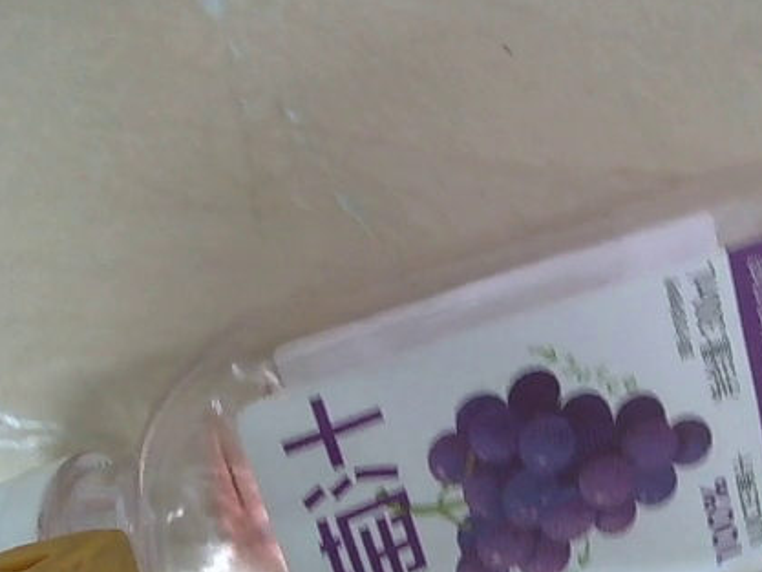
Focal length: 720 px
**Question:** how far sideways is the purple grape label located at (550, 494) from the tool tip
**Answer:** 0.8 cm right

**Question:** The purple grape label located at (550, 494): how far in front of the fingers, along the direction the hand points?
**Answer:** roughly 1.7 cm

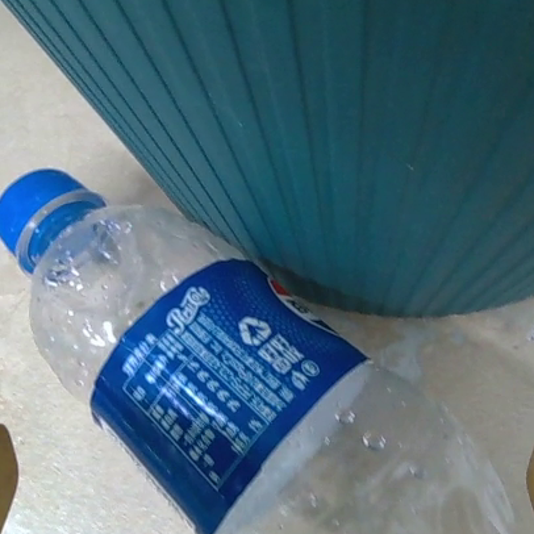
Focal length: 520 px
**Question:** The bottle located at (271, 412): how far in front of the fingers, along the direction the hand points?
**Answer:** roughly 0.9 cm

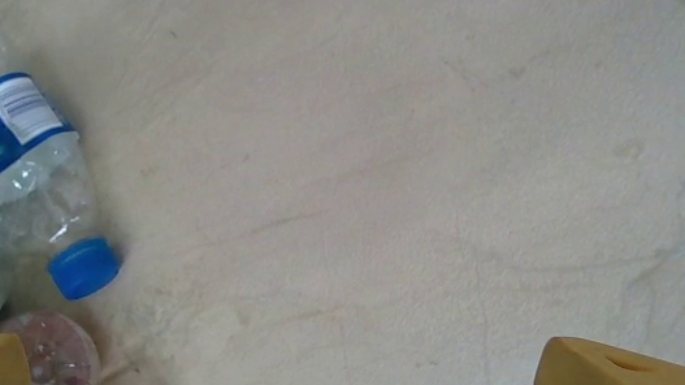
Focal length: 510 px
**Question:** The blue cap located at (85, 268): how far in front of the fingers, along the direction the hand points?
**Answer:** roughly 13.2 cm

